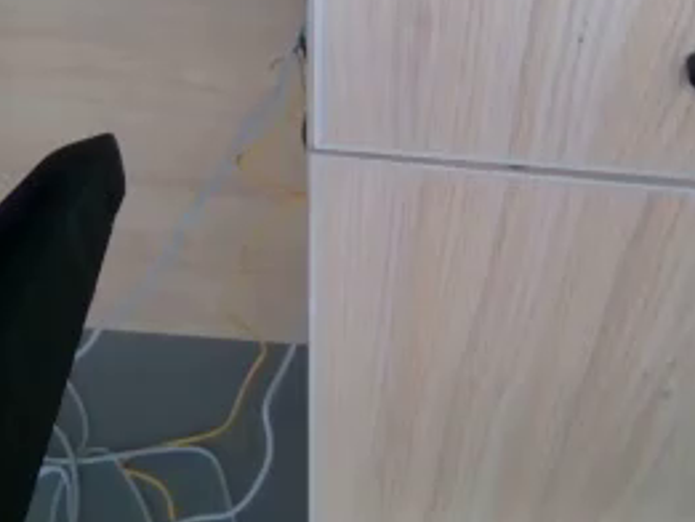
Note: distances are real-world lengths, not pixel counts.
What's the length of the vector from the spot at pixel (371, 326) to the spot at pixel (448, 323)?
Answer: 4.2 cm.
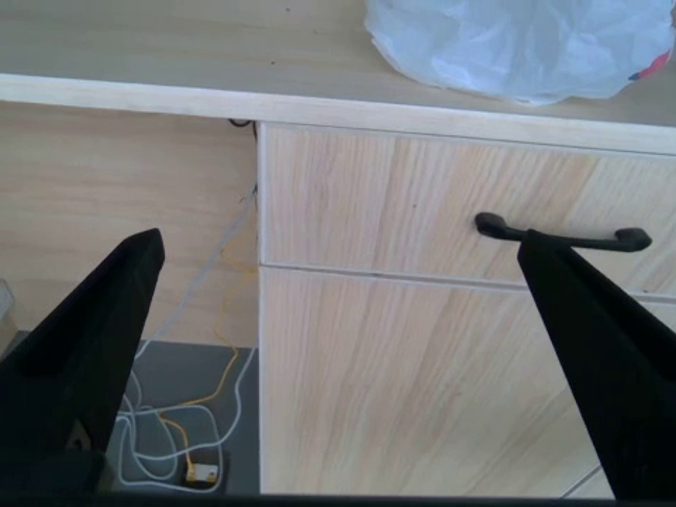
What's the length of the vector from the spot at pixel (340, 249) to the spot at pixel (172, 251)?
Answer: 75.5 cm.
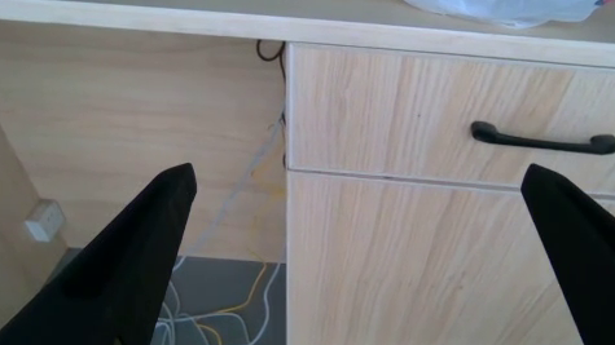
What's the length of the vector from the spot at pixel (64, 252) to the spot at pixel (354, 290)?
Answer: 108.5 cm.
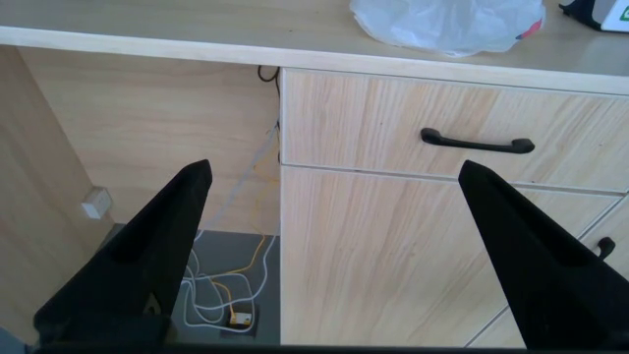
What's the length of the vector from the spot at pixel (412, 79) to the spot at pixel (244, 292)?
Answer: 98.9 cm.
